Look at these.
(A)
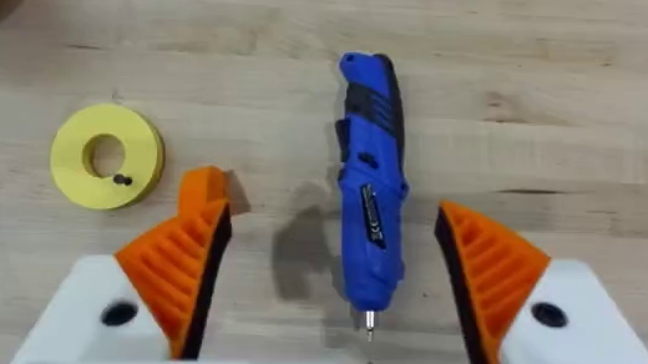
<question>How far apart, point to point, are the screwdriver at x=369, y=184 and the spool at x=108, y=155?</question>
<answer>22.6 cm</answer>
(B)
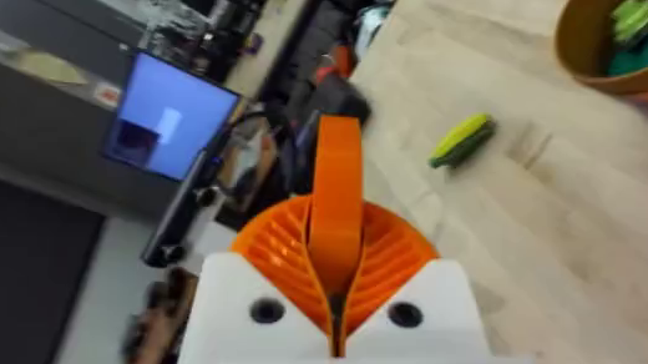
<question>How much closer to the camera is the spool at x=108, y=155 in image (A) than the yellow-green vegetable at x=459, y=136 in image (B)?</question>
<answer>16.6 cm</answer>
